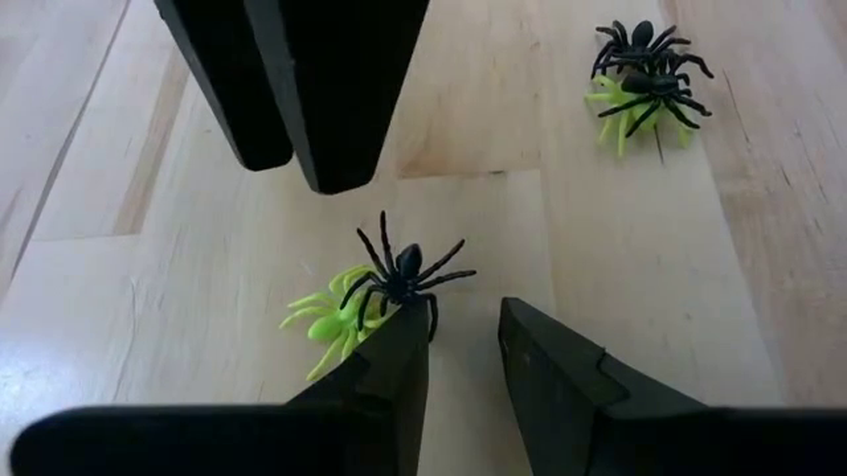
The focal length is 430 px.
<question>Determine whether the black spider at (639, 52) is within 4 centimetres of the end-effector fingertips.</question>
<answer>No</answer>
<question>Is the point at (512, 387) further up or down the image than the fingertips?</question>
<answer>Down</answer>
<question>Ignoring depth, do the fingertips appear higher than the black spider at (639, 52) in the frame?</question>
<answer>No</answer>
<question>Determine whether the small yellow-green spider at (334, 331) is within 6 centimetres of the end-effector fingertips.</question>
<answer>Yes</answer>
